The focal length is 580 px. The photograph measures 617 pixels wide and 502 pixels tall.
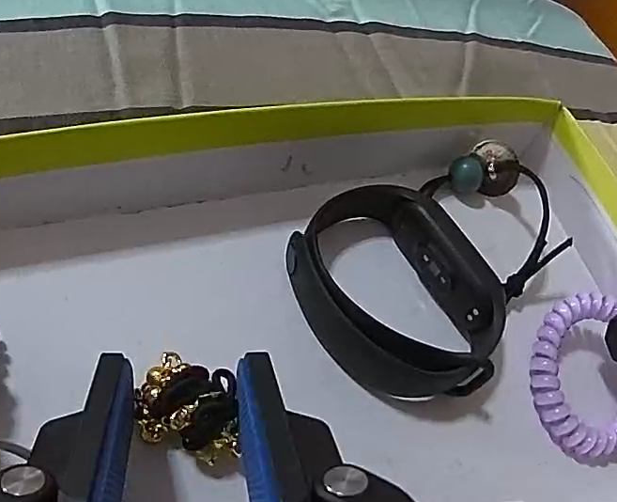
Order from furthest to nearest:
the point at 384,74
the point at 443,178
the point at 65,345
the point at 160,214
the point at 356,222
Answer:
the point at 384,74, the point at 443,178, the point at 356,222, the point at 160,214, the point at 65,345

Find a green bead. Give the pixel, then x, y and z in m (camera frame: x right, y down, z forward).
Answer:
(466, 176), at (0.057, -0.026, 0.201)

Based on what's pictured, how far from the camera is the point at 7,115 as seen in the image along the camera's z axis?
0.520ft

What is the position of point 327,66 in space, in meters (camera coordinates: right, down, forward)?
(0.009, -0.073, 0.224)

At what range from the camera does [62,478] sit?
0.08m

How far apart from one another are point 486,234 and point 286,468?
140 mm

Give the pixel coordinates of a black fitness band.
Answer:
(394,306)

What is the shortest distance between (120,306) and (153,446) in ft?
0.12

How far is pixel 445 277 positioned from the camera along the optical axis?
0.550 feet

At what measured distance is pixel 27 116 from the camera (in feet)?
0.53

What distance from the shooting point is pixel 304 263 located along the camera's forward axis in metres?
0.15

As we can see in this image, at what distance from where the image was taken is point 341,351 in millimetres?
149

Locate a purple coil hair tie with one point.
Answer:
[549, 372]

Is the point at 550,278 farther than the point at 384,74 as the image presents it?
No

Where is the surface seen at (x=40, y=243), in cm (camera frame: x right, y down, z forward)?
(-6.9, -0.2, 13.7)

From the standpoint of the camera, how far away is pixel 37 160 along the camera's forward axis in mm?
126

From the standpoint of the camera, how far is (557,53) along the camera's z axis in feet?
1.03

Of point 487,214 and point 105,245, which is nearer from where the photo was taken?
point 105,245

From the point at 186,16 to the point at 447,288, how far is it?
0.463 feet

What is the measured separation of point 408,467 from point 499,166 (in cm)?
11.2
